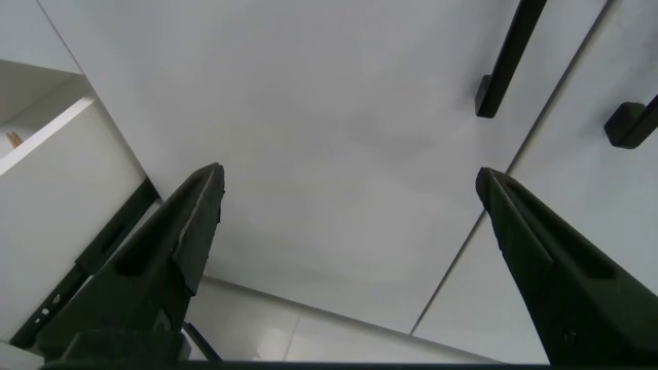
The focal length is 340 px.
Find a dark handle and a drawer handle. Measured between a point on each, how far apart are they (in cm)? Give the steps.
Dark handle: at (495, 83), depth: about 21.4 cm
Drawer handle: at (631, 123), depth: about 19.7 cm
Gap across the image: about 7.8 cm
Depth gap = 21.4 - 19.7 = 1.7 cm
Distance = sqrt(gap across the image^2 + depth gap^2) = sqrt(7.8^2 + 1.7^2) = 8.0 cm
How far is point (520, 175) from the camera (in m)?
0.278
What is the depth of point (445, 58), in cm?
22.7
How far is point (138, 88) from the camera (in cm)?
32.7
